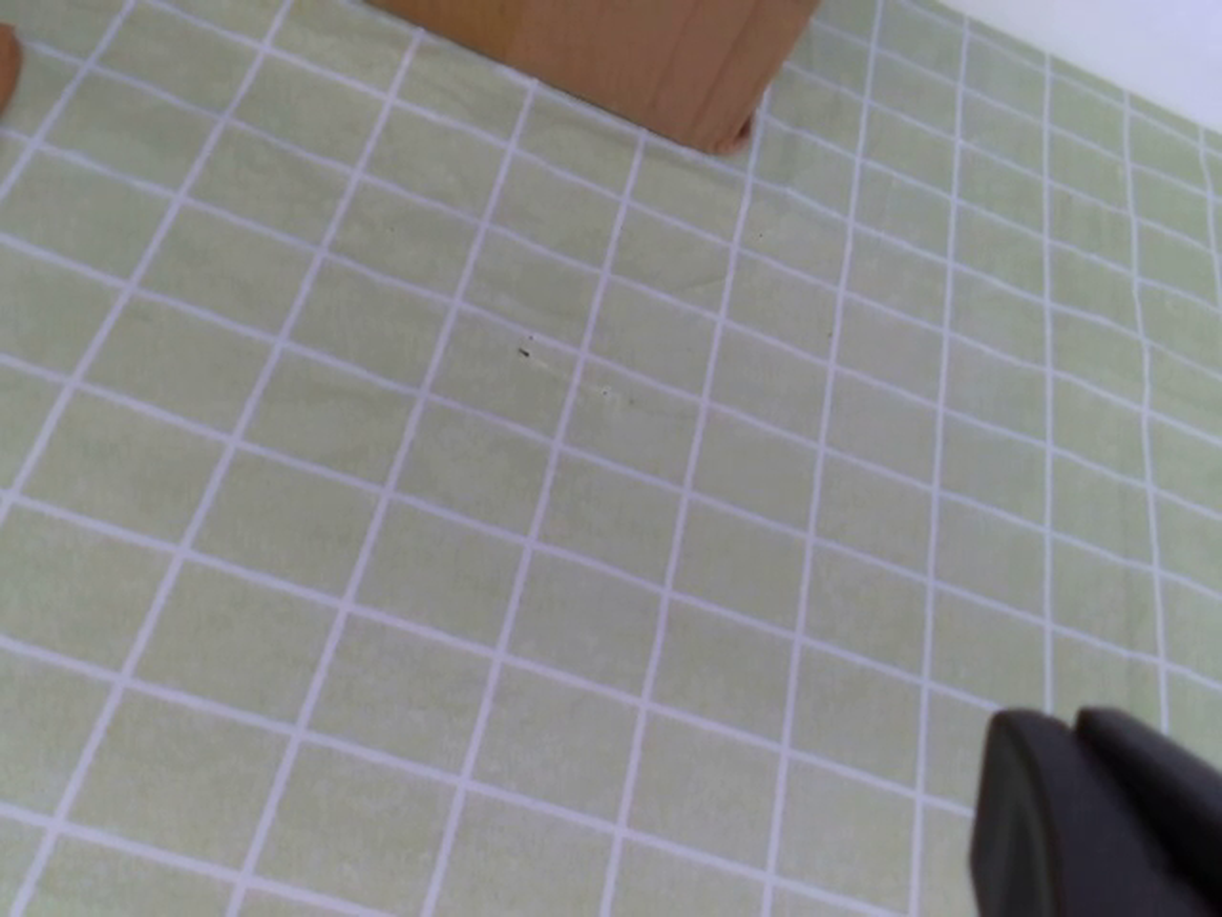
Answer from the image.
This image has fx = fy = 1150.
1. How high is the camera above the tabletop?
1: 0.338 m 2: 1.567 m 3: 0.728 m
1
